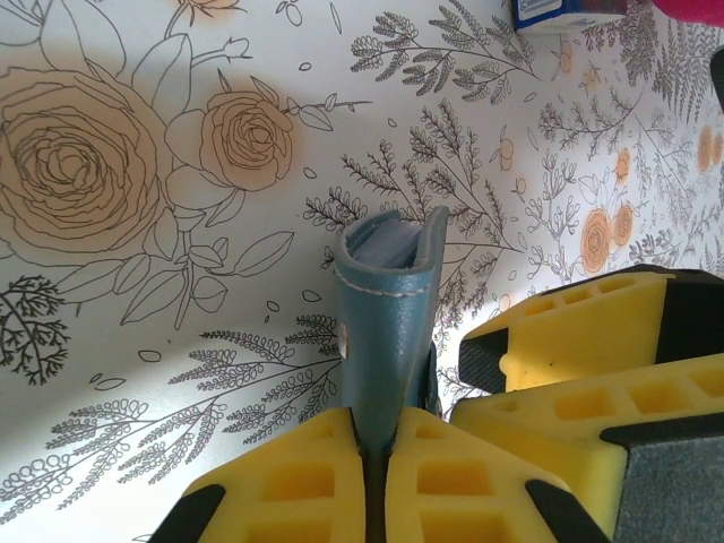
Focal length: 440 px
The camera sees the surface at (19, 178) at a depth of 8.8 cm.
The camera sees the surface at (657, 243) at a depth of 33.1 cm.
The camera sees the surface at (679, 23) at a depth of 30.7 cm.
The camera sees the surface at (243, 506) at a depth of 5.7 cm.
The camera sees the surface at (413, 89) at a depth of 15.3 cm.
